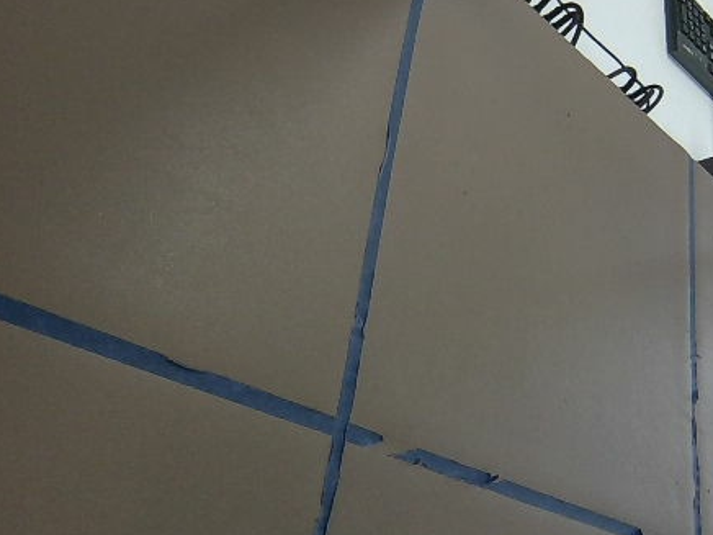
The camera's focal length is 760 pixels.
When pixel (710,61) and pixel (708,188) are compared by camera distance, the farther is pixel (710,61).
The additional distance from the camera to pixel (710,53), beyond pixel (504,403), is 56.0cm.
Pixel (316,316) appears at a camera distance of 42.5cm.
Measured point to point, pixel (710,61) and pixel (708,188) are 35.2cm apart.
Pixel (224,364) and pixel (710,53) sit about 97.1cm from each other.
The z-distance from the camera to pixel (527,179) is 58.8cm.
